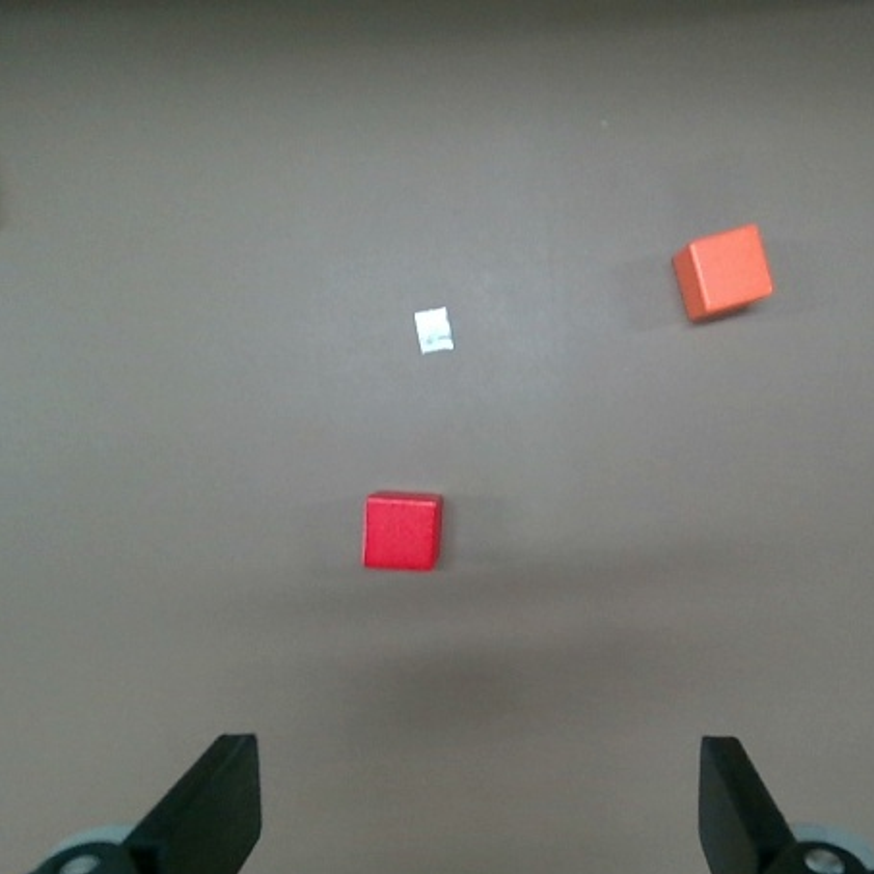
The arm brings its fingertips to the orange cube @ (722, 269) by translating the gripper 14.2 centimeters to the right, 16.9 centimeters up and 36.2 centimeters forward.
The displacement from the fingertips to the small white tag @ (435, 332) in the end-effector frame is 6.0 centimeters to the left, 13.0 centimeters up and 40.1 centimeters forward.
The depth of the red block @ (400, 519) is 51.2 centimeters.
I need to move sideways to line up with the red block @ (400, 519), and the move is 7.8 centimeters to the left.
